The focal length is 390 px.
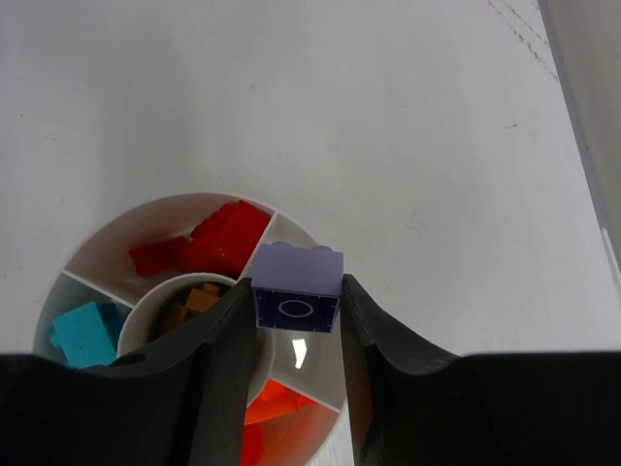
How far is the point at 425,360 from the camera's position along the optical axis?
0.229 ft

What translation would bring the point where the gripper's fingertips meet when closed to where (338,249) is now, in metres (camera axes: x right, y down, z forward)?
(0.025, -0.009, 0.146)

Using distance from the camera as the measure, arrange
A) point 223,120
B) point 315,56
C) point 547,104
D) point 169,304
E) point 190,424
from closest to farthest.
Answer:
point 190,424 < point 169,304 < point 223,120 < point 315,56 < point 547,104

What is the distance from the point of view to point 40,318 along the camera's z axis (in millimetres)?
169

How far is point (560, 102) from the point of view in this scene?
36.3 cm

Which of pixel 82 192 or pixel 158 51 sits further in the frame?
pixel 158 51

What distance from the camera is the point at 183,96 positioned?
0.296 metres

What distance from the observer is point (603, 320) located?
0.327 metres

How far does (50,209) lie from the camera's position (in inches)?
10.39

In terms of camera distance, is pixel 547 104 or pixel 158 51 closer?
pixel 158 51

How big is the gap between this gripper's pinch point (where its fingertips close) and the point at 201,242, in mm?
74

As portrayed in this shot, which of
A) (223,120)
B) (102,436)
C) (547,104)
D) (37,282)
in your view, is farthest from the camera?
(547,104)

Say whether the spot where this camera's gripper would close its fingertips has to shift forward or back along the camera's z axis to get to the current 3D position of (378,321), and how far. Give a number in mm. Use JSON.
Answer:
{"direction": "back", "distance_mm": 53}

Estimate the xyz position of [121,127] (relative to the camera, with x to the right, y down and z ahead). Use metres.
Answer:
(-0.142, -0.080, 0.283)

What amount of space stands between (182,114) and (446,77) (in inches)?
9.11

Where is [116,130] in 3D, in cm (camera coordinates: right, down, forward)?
(-14.5, -7.8, 28.2)

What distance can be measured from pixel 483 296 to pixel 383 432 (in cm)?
27.7

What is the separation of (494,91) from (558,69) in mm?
82

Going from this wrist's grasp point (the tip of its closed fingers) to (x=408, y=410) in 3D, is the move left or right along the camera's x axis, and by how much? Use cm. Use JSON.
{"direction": "right", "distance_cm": 1.8}

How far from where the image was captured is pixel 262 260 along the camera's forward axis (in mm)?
141

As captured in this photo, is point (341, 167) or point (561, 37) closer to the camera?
point (341, 167)

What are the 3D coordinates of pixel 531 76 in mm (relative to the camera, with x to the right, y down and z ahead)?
(209, -152, 362)

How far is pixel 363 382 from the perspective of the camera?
0.261 feet

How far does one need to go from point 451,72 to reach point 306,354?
27.8 cm

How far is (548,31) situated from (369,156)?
0.243 metres

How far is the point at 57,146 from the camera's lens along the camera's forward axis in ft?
0.893

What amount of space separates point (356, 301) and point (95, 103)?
0.888ft
